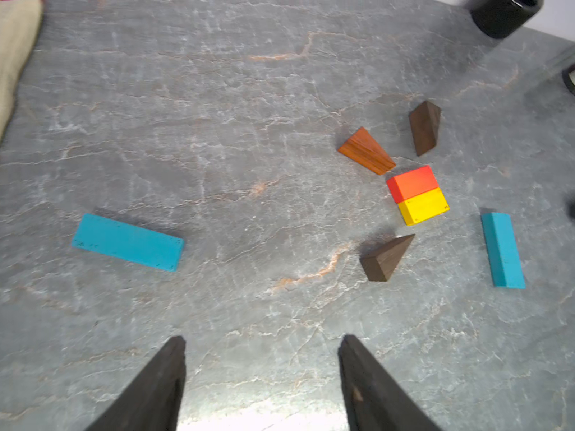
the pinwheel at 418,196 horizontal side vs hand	right
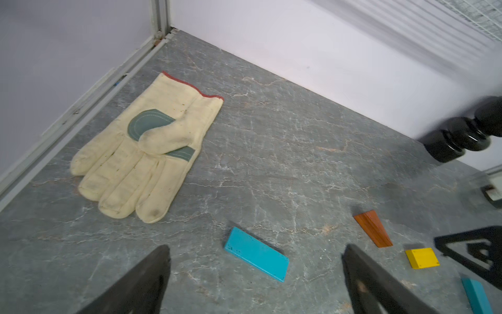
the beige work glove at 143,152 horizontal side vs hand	left
